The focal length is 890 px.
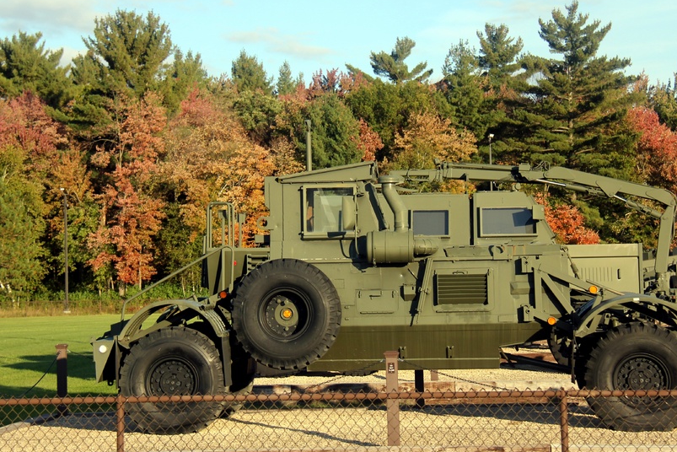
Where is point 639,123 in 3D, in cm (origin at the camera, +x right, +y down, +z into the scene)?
(2247, -765, 6634)

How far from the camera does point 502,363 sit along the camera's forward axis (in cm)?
1687

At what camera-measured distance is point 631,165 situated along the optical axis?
58.7 meters

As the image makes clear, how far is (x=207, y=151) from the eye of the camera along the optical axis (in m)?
61.9

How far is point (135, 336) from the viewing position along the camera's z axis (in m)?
12.2

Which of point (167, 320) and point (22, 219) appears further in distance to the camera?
point (22, 219)

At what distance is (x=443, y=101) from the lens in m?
72.3

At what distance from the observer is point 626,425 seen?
10933 mm

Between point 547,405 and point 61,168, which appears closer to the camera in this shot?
point 547,405

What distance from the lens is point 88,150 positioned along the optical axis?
6527 centimetres

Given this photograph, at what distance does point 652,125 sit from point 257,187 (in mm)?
30346

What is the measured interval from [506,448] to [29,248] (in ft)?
182

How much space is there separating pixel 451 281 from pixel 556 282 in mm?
1470

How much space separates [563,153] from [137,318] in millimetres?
48332

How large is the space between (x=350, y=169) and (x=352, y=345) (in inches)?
98.9

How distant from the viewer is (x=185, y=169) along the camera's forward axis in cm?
6011

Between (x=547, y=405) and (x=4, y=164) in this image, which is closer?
(x=547, y=405)

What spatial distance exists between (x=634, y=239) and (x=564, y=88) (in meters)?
12.4

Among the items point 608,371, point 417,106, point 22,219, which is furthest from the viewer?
point 417,106

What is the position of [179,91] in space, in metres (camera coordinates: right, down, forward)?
(-12.80, -10.86, 71.23)

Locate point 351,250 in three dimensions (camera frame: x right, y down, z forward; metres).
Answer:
(0.19, 0.34, 12.63)

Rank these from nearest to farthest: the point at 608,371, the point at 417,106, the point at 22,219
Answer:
the point at 608,371, the point at 22,219, the point at 417,106

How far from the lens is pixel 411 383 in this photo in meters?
14.9
